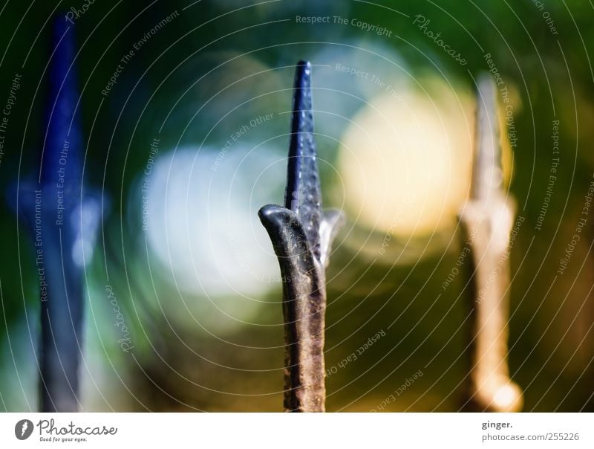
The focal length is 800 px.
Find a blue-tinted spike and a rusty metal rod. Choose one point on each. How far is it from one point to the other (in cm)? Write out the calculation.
Blue-tinted spike: pixel (304, 160), depth ≈ 30.9 cm
Rusty metal rod: pixel (303, 257), depth ≈ 30.7 cm
Gap across the image ≈ 3.7 cm
Depth gap = 30.9 − 30.7 = 0.2 cm
Total distance = √(gap across the image² + depth gap²) = √(3.7² + 0.2²) = 3.7 cm
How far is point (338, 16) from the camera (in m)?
0.459
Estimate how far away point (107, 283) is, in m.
0.456
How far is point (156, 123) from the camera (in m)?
0.461
